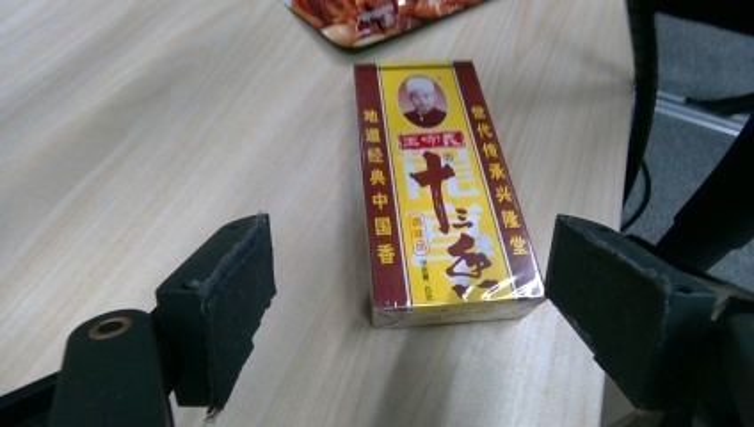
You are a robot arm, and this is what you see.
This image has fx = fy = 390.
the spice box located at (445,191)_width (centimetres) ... 5.7
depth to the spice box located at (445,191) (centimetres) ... 14.7
